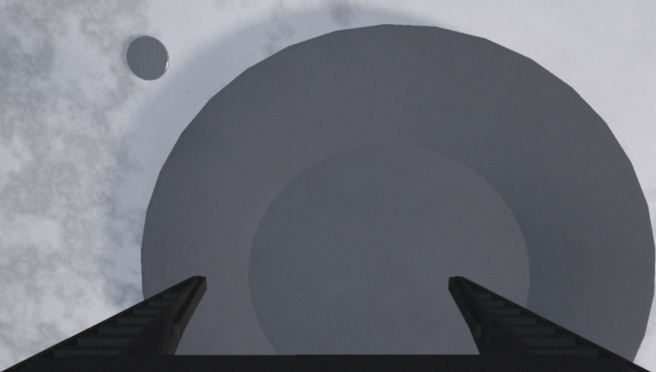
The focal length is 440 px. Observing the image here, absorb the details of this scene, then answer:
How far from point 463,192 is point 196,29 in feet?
0.522

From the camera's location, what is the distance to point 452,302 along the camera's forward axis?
9.39 inches

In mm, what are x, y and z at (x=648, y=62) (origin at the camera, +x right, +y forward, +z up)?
(153, 211, 59)

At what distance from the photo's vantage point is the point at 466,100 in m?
0.210

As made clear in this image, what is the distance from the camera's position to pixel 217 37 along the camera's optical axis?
226 mm

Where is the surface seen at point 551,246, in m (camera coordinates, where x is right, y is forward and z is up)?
(0.114, 0.224, -0.031)

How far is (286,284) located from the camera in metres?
0.245

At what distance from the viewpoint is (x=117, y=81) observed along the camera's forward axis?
0.235 metres

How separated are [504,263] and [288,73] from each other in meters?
0.148

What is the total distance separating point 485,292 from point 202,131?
0.497ft

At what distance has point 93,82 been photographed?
23.6 cm

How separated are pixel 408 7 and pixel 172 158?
0.453ft

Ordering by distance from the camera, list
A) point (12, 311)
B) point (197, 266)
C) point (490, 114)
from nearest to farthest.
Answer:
point (490, 114) < point (197, 266) < point (12, 311)

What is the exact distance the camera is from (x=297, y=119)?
0.721 feet

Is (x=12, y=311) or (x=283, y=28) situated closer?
(x=283, y=28)

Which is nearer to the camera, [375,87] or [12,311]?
[375,87]

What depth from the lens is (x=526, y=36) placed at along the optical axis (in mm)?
213

